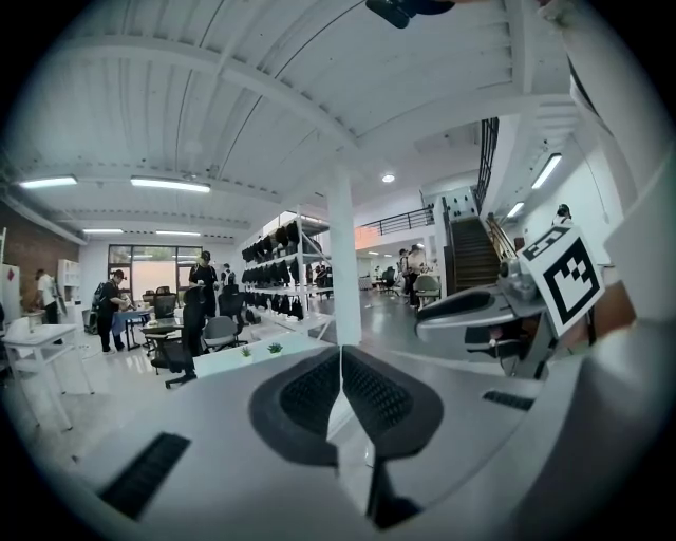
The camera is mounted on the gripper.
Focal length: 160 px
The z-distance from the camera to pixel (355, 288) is 75.8 inches.
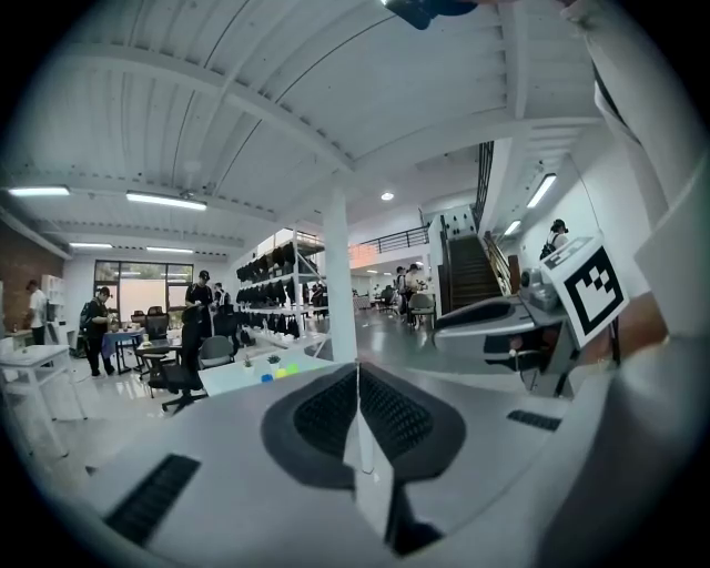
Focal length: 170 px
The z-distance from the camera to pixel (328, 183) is 86.9 inches.
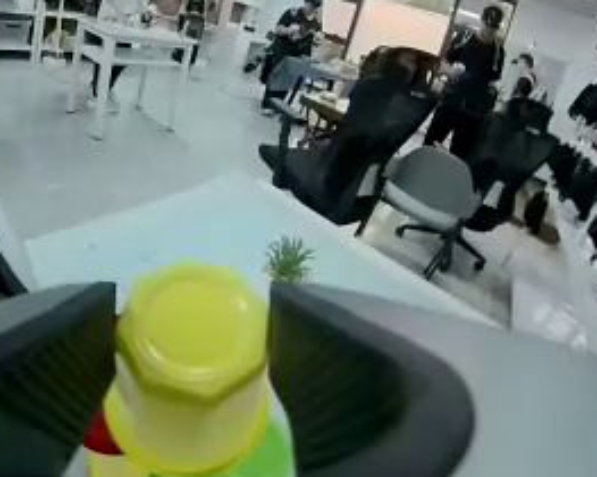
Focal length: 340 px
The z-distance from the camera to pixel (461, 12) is 173.2 inches.
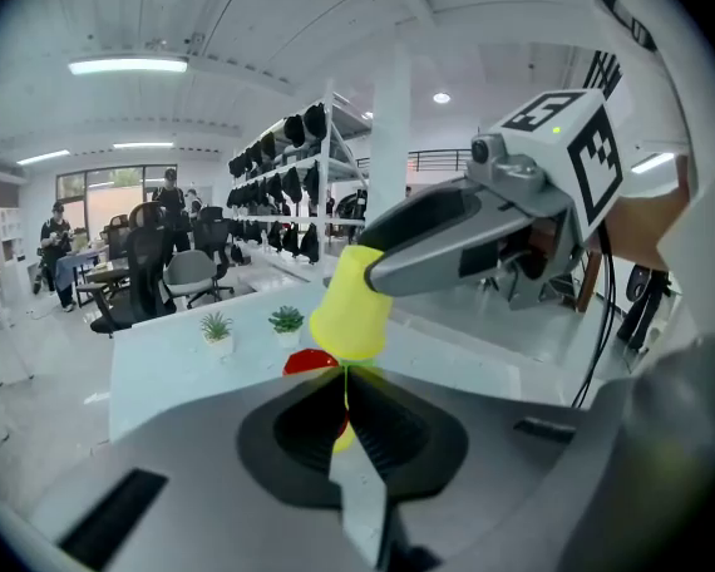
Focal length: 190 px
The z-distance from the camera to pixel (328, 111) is 36.2 inches.
